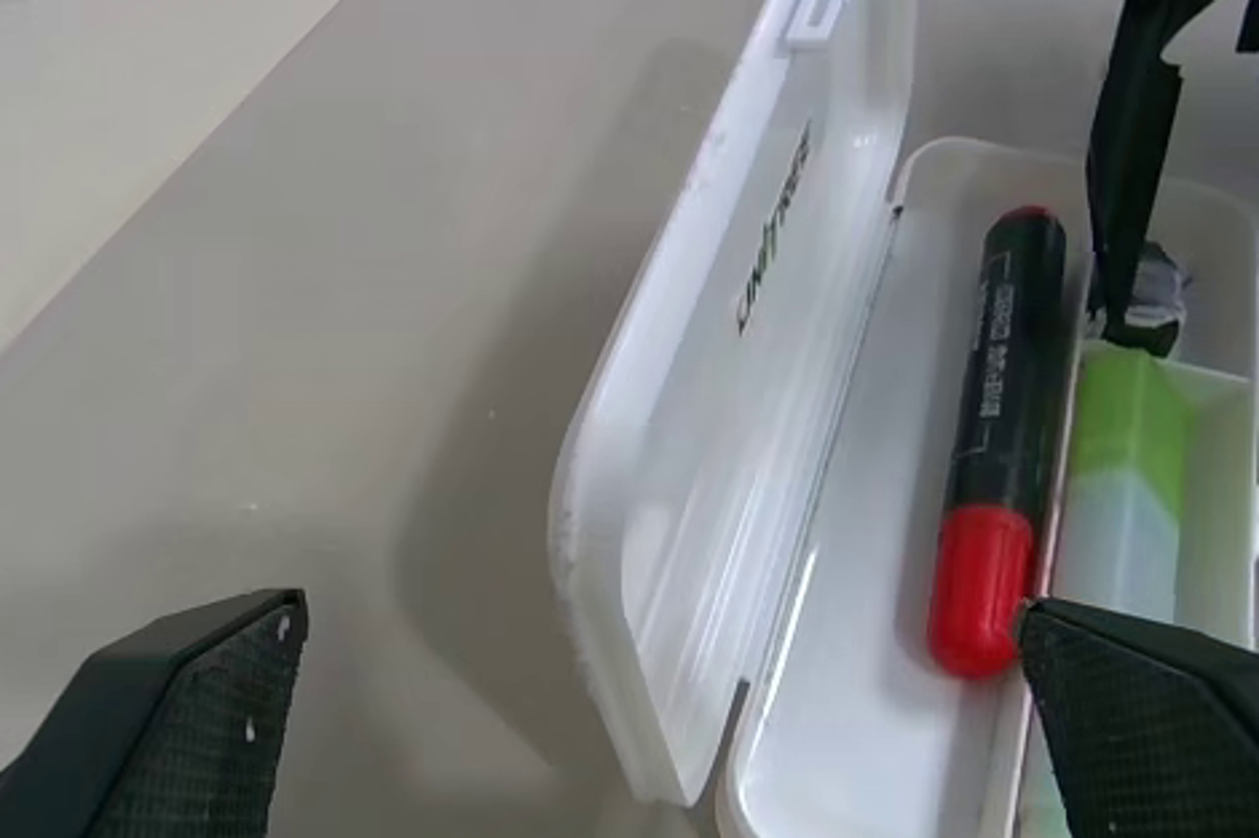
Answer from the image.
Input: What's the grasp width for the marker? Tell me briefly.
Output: Width-wise, the marker comes in at 0.7 in.
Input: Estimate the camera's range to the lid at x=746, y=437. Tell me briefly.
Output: The lid at x=746, y=437 sits 6.9 in from the camera.
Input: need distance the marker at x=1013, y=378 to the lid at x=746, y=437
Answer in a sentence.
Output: As the crow flies, the marker at x=1013, y=378 to the lid at x=746, y=437 is 3.1 in.
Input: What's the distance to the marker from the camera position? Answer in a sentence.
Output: From the look of it, the marker is 8.7 in from the camera.
